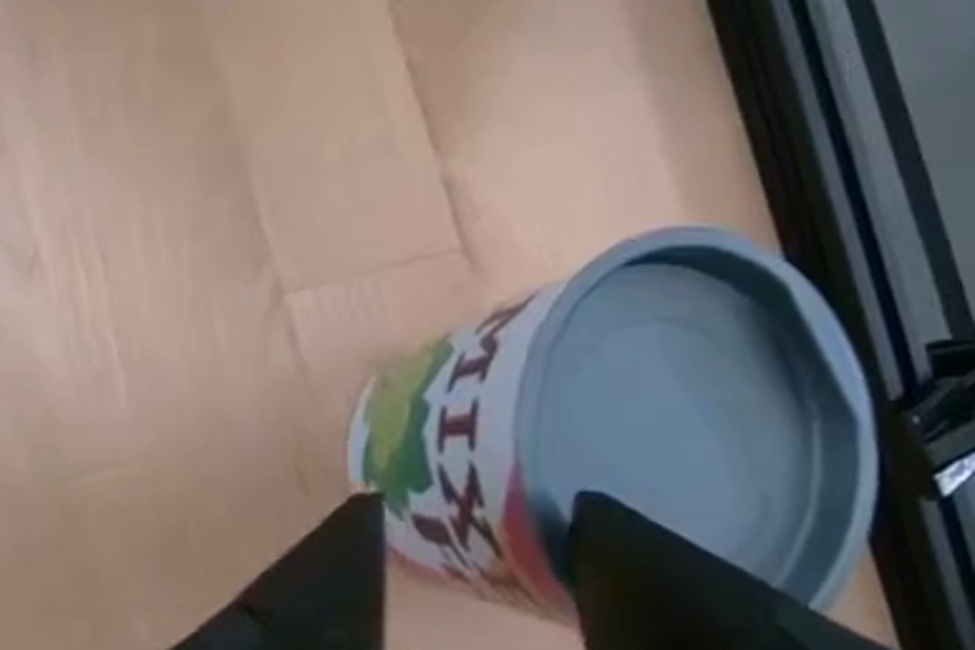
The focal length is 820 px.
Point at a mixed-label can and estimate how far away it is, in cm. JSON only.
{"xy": [633, 437], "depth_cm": 11.5}
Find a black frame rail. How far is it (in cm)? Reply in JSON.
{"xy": [835, 235], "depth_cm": 22.7}
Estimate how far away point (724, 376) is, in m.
0.122
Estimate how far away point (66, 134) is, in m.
0.170
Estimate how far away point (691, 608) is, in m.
0.074
